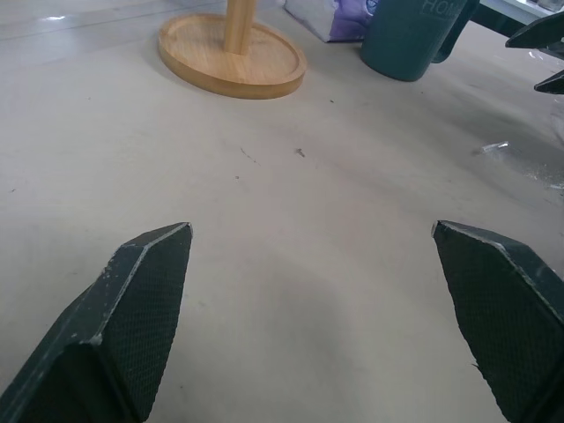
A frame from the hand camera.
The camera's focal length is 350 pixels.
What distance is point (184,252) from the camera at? Roughly 94 mm.
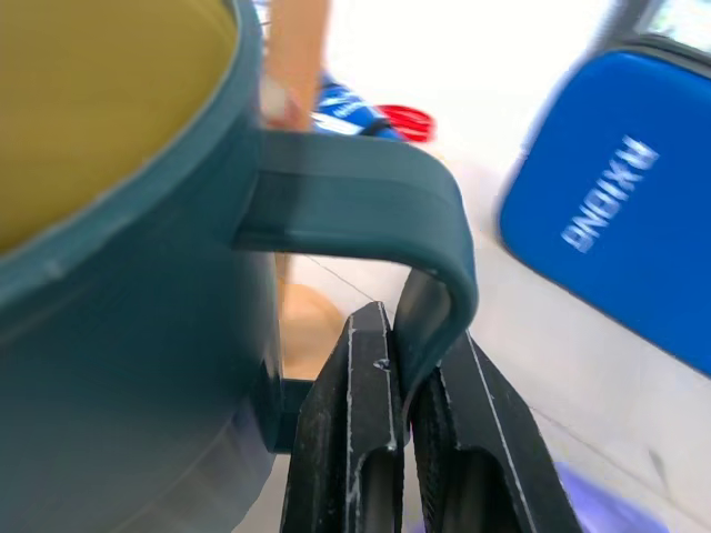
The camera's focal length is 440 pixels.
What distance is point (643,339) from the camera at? Roughly 336 mm.
